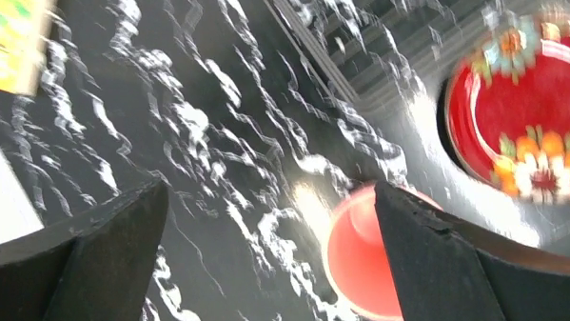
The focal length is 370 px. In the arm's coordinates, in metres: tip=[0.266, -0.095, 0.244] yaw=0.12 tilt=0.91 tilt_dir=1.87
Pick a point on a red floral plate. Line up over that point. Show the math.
Red floral plate: at (514, 92)
Spot straight below the gripper: (325, 162)
Offset right in the image ≈ 0.169 m
Offset up in the image ≈ 0.067 m
Image right, in the arm's axes = (cos(yaw), sin(yaw)) = (cos(0.12), sin(0.12)) = (0.993, 0.120)
Image up, in the arm's axes = (-sin(yaw), cos(yaw)) = (-0.120, 0.993)
Move = offset right · image right + offset up · image up = 0.169 · (0.993, 0.120) + 0.067 · (-0.120, 0.993) = (0.160, 0.087) m
Goal = tip + move = (0.266, -0.095) + (0.160, 0.087) = (0.426, -0.008) m
Length of the move = √(0.160² + 0.087²) = 0.182 m
Lined up to begin with (within 0.02 m)? 0.182 ≥ 0.02, so no
